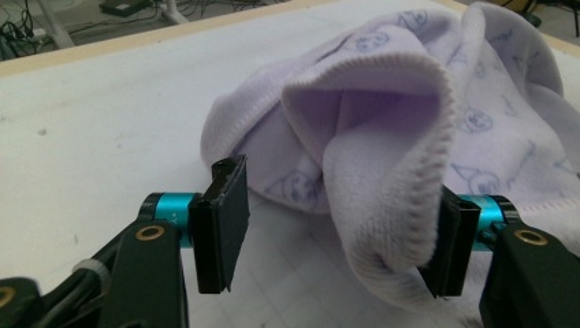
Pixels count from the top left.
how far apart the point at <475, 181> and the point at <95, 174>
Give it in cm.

21.2 centimetres or so.

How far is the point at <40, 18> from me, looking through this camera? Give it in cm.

152.9 centimetres, roughly.

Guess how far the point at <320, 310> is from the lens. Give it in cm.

14.2 centimetres.

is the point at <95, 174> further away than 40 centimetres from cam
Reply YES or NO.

NO

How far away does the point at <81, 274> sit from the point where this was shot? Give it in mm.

Looks like 60 millimetres.

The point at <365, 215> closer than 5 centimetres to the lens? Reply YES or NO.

NO

